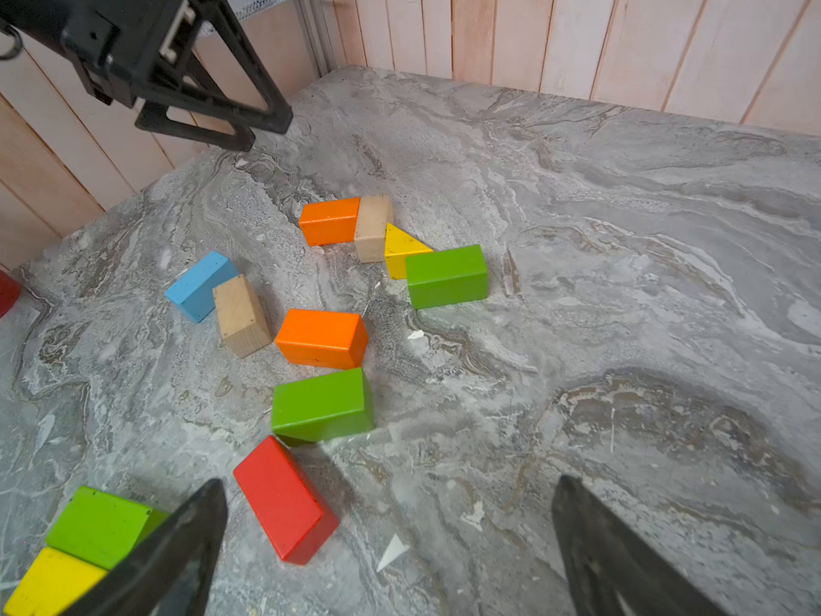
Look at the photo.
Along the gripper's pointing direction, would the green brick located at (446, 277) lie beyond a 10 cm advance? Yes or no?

yes

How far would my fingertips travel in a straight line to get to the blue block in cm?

28.8

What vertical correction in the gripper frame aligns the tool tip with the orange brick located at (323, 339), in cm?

down 4.9

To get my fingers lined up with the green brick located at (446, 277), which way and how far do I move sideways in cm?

right 3.8

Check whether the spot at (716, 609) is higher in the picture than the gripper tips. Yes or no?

no

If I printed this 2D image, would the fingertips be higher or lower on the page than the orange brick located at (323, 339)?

lower

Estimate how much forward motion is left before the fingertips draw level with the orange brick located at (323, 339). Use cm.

14.9

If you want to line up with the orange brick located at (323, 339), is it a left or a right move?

left

